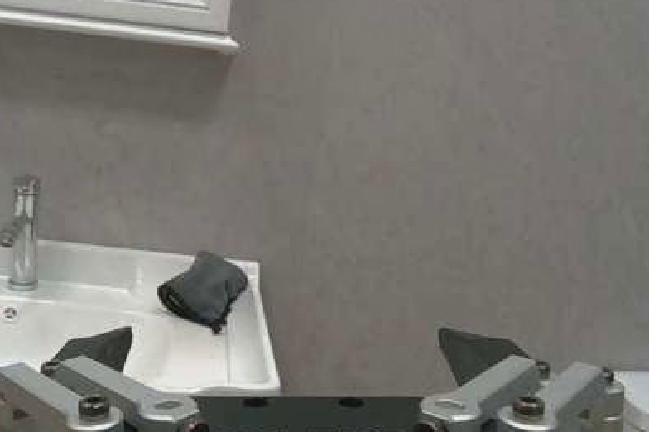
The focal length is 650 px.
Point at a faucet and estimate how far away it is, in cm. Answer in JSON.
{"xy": [19, 235], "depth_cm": 99.5}
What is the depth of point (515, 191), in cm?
108.5
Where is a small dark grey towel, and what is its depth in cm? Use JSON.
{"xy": [199, 295], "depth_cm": 95.1}
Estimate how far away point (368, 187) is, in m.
1.083
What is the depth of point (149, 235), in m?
1.093
